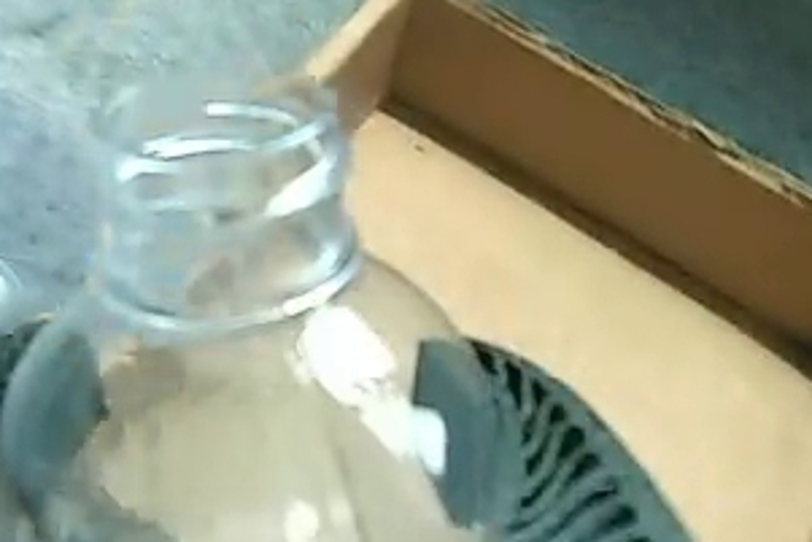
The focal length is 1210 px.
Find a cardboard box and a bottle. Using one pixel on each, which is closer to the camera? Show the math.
Cardboard box: pixel (772, 354), depth: about 30.3 cm
Bottle: pixel (246, 467), depth: about 10.0 cm
Depths: 10.0 < 30.3
Closer to the camera: bottle
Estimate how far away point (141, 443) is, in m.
0.102
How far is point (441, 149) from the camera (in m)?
0.322
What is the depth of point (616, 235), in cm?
31.7
